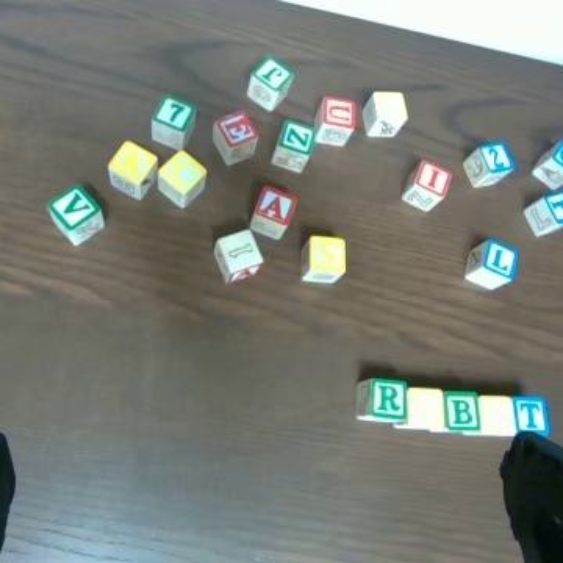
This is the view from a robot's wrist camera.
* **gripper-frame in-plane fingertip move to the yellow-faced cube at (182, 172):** 0.06 meters left and 0.03 meters down
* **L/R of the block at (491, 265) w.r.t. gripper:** right
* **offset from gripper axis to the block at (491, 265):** 0.21 meters right and 0.11 meters down
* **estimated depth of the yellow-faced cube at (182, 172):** 0.42 meters
